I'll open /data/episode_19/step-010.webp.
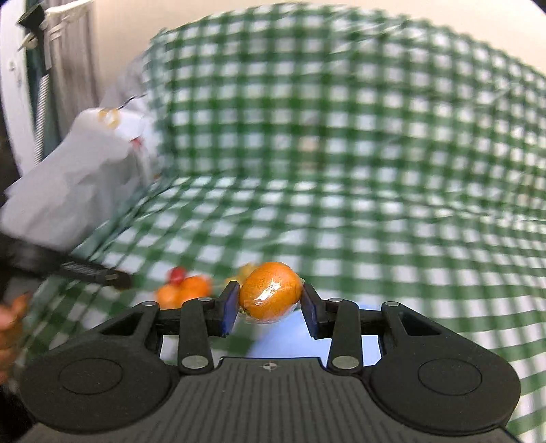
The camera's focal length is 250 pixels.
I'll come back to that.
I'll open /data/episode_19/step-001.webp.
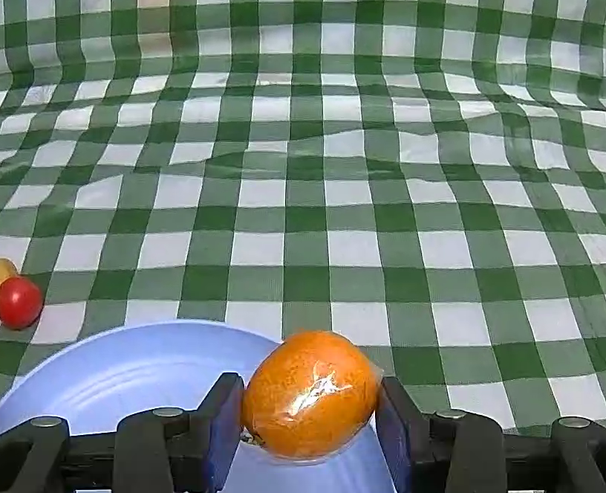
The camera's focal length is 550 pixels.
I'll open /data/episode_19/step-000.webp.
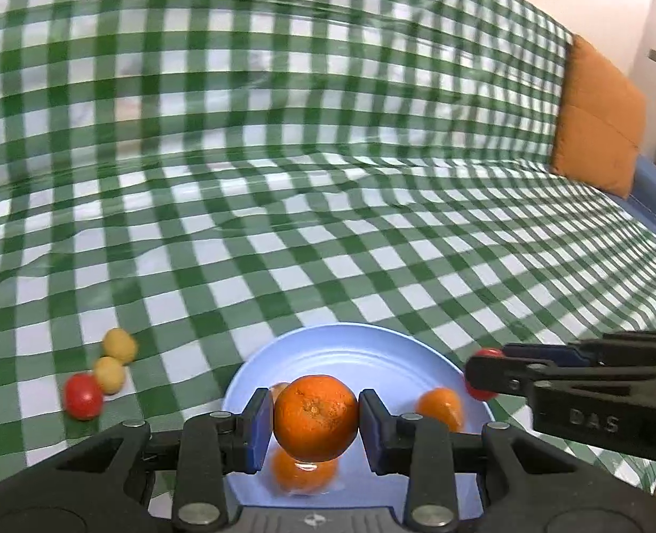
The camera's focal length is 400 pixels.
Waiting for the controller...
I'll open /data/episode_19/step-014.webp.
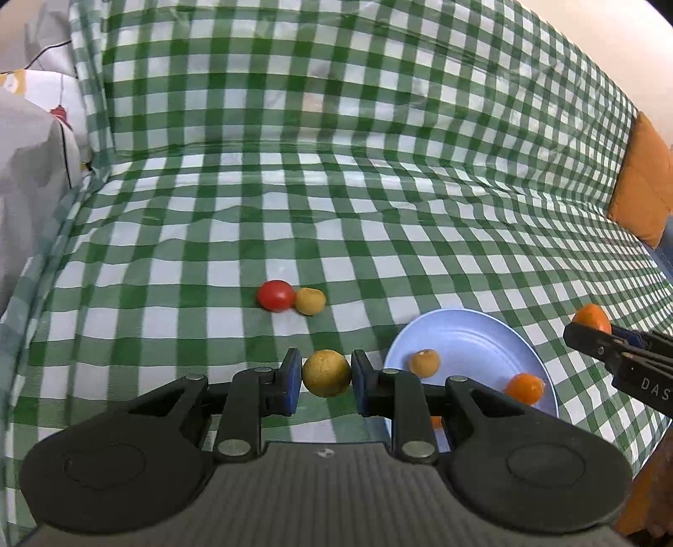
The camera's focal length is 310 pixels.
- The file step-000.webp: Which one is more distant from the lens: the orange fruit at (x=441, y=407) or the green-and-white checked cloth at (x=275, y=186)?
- The green-and-white checked cloth
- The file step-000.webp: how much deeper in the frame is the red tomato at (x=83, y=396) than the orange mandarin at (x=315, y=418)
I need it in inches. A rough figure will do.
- 3 inches
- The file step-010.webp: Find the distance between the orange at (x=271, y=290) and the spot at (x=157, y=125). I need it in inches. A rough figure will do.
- 22 inches
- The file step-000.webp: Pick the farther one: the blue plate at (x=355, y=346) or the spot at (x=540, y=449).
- The blue plate at (x=355, y=346)
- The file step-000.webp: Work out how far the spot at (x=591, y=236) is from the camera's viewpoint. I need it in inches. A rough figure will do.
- 27 inches
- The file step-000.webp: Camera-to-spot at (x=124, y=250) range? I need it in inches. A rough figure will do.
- 14 inches
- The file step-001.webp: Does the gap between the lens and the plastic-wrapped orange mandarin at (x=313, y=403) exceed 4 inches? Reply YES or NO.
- YES
